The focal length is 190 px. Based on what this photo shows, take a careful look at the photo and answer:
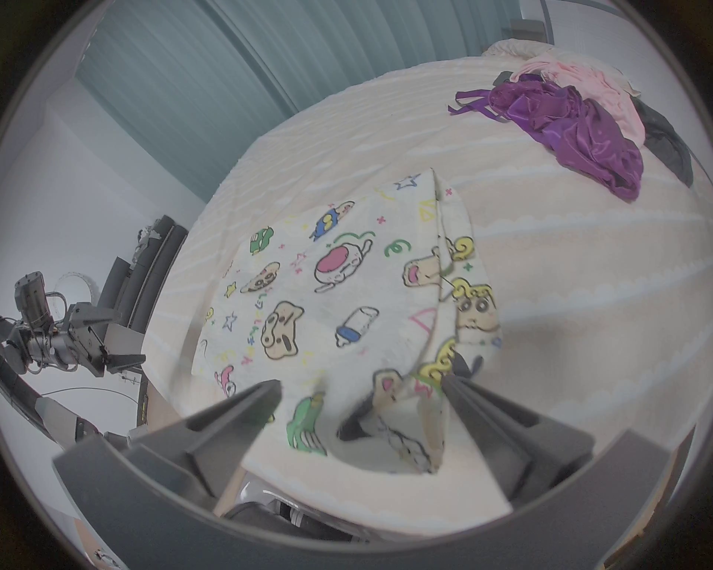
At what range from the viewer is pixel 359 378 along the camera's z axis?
0.110m

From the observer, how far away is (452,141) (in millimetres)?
216

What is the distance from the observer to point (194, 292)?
35.2cm

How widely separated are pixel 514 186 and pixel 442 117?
222mm

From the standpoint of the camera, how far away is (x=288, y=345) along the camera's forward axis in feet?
0.458

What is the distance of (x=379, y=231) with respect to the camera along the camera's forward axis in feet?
0.521

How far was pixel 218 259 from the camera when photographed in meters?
0.355

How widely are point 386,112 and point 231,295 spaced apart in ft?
1.628

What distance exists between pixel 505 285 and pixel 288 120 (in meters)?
1.371

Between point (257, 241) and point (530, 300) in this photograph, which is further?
point (257, 241)

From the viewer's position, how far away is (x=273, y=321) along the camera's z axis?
155mm

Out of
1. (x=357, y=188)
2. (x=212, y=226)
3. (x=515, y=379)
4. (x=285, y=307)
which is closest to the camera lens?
(x=515, y=379)

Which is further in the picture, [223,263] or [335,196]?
[223,263]

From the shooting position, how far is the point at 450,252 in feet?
0.471

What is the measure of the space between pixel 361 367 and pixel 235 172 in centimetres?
107.3

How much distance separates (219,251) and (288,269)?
0.996ft

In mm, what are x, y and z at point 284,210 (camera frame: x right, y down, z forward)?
(-122, -129, 308)

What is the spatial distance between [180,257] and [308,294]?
0.773 metres

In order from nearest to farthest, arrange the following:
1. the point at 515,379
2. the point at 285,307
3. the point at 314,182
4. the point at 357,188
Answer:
the point at 515,379 → the point at 285,307 → the point at 357,188 → the point at 314,182

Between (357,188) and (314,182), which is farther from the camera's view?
(314,182)

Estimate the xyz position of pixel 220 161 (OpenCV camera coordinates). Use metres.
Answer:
(-1.280, -1.186, 1.398)

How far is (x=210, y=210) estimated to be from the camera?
0.643 meters

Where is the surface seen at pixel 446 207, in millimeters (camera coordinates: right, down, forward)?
(81, -69, 154)
